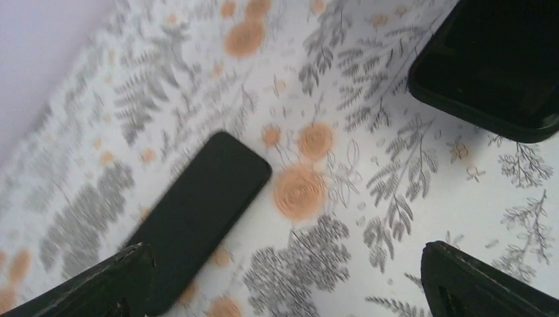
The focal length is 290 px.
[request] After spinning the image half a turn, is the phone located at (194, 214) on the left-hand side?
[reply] No.
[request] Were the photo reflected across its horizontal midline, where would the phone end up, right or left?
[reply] Left.
